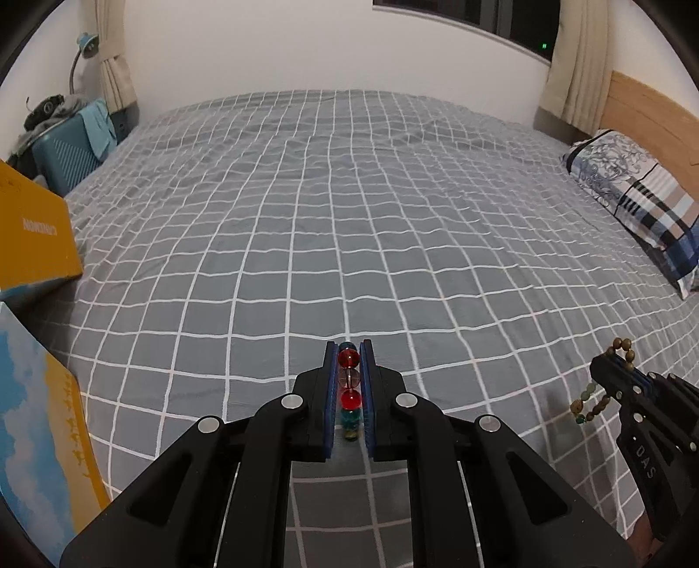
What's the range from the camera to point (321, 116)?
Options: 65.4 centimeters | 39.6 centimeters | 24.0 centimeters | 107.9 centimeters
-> 65.4 centimeters
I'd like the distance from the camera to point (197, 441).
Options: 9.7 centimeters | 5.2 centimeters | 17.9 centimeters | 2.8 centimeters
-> 5.2 centimeters
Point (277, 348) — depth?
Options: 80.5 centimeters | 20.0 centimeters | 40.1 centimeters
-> 20.0 centimeters
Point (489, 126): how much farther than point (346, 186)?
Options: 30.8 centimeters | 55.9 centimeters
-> 30.8 centimeters
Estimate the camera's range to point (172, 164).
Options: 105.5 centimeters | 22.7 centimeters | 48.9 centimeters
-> 48.9 centimeters
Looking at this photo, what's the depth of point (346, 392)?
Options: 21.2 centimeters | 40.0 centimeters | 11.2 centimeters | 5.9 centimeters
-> 11.2 centimeters
